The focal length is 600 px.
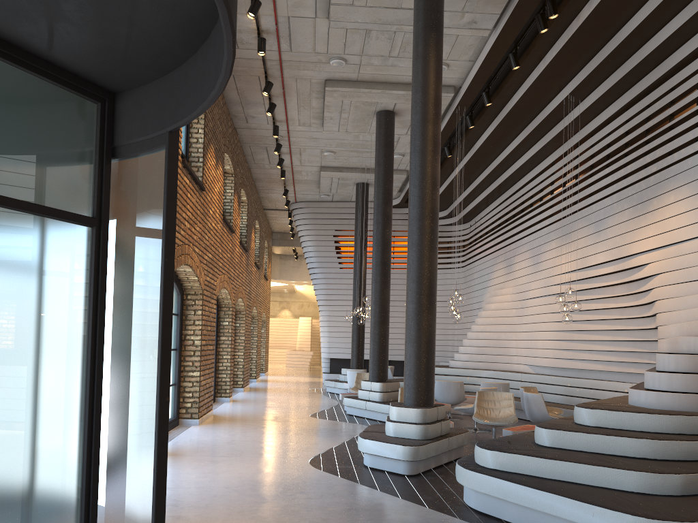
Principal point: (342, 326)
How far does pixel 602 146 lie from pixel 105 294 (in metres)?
9.41

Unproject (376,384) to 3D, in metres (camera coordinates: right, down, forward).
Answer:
(0.66, 1.10, 11.43)

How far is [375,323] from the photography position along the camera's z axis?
11622 millimetres

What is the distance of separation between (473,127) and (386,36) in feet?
12.5

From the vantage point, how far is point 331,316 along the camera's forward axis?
804 inches

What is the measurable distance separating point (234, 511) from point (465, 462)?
2128 millimetres

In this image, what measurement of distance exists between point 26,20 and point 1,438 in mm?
1766

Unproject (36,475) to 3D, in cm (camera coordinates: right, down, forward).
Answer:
(-143, 70, 282)

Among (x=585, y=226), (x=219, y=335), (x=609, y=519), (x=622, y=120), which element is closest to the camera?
(x=609, y=519)

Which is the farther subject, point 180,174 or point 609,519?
point 180,174

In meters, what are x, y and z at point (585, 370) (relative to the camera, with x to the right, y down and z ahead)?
(4.58, 0.83, 11.28)

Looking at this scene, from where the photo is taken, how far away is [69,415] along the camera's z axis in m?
2.97

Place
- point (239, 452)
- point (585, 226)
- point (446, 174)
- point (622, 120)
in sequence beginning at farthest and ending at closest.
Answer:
point (446, 174) → point (585, 226) → point (622, 120) → point (239, 452)

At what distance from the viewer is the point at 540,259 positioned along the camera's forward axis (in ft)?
41.1

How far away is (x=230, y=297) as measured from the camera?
1350cm

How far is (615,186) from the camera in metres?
9.48

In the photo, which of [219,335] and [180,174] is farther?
[219,335]

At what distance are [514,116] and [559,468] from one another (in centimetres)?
824

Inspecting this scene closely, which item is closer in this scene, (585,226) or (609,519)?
(609,519)

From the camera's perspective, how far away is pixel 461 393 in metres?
11.8

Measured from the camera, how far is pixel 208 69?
250 centimetres

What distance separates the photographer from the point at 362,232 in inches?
671

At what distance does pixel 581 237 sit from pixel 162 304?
9383 millimetres
